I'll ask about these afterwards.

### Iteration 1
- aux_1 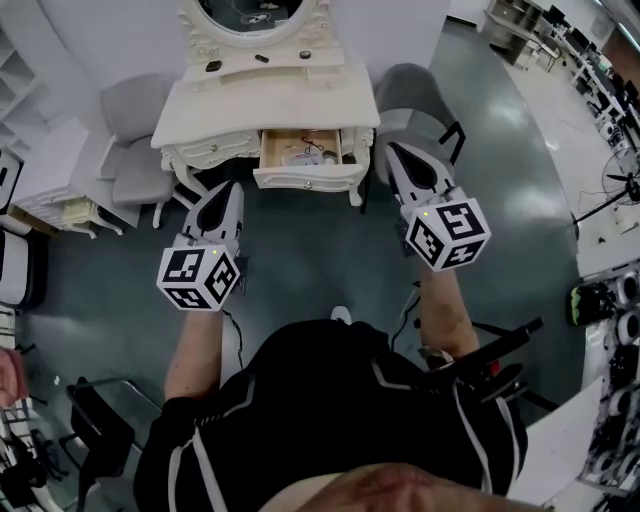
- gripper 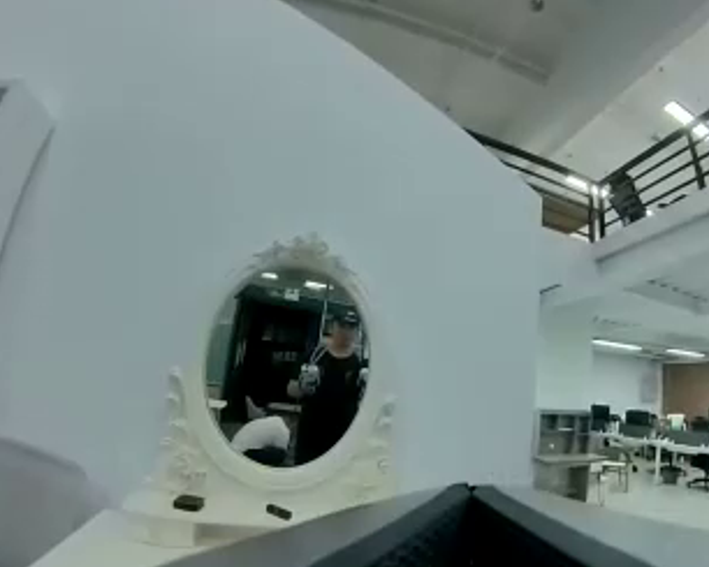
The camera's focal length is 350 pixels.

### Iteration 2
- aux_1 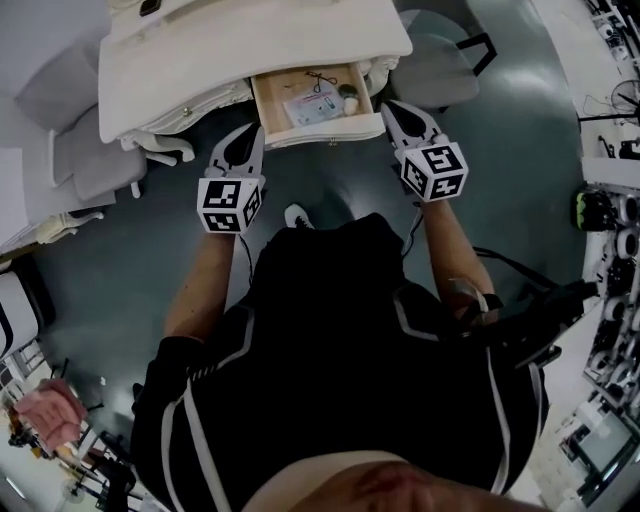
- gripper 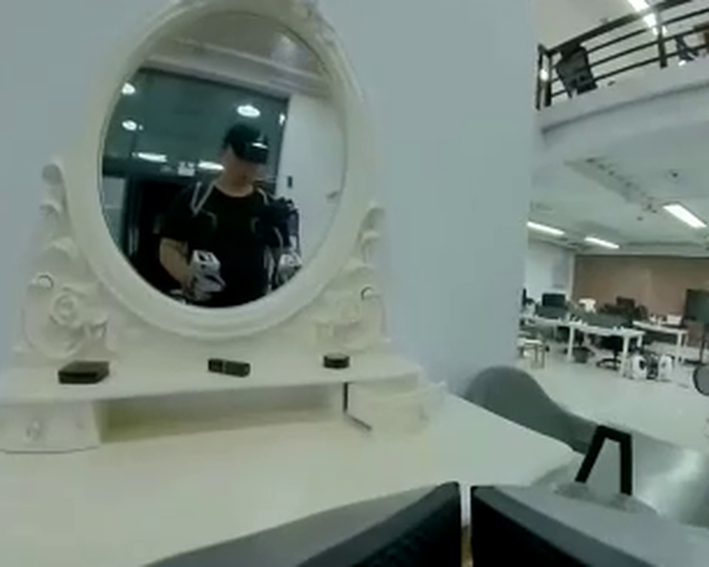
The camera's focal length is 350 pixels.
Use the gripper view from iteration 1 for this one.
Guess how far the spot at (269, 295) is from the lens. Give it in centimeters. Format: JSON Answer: {"estimate_cm": 104}
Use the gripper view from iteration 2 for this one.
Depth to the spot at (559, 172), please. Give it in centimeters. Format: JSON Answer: {"estimate_cm": 347}
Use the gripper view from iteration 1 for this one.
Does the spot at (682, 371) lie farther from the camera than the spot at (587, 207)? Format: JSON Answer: {"estimate": true}
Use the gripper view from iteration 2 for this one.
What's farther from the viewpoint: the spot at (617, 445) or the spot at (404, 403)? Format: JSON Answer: {"estimate": "spot at (617, 445)"}
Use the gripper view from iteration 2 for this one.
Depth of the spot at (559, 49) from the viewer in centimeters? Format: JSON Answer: {"estimate_cm": 293}
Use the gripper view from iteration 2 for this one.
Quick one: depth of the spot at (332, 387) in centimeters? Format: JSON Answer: {"estimate_cm": 64}
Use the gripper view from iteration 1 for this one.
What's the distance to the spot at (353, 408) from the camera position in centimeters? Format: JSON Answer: {"estimate_cm": 99}
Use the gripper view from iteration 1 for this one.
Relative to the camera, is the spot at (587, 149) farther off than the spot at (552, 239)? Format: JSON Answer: {"estimate": true}
